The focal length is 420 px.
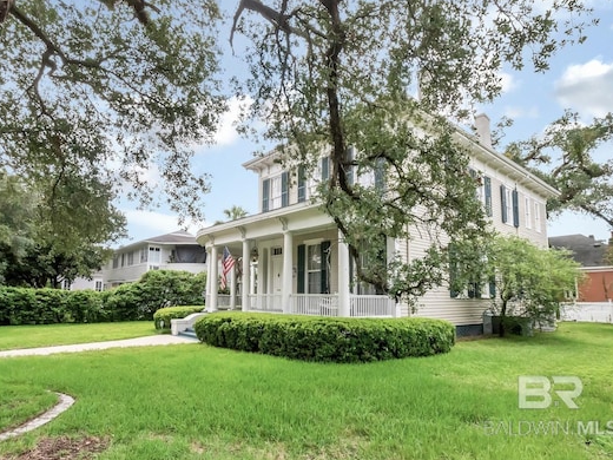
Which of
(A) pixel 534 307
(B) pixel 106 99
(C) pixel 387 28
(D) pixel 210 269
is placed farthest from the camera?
(D) pixel 210 269

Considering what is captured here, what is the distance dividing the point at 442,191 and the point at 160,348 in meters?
8.40

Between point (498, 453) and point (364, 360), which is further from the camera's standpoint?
point (364, 360)

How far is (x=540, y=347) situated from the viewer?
484 inches

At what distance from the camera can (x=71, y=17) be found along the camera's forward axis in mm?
7537

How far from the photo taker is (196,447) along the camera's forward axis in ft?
13.2

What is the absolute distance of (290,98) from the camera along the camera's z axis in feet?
24.0

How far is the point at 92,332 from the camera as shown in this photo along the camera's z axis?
16.3 metres

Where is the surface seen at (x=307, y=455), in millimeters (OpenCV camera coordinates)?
(0, 2082, 3894)

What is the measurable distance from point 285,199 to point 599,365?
36.1ft

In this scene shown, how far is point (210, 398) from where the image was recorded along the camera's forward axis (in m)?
5.76

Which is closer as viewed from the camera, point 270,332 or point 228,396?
point 228,396

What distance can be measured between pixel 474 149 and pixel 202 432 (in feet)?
45.9

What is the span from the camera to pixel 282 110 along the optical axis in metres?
7.52

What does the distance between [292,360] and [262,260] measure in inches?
362

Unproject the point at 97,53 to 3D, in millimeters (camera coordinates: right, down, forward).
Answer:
(-4039, -3399, 7827)

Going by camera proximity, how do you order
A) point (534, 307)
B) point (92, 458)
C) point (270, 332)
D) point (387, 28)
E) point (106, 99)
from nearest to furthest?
1. point (92, 458)
2. point (387, 28)
3. point (106, 99)
4. point (270, 332)
5. point (534, 307)

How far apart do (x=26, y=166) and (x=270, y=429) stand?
300 inches

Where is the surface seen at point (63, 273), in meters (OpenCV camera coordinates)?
(-17.37, 3.07, 29.13)

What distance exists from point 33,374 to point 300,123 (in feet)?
21.6

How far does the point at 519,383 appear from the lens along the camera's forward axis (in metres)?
7.10

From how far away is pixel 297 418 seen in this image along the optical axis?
4.90m

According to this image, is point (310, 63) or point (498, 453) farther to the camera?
point (310, 63)
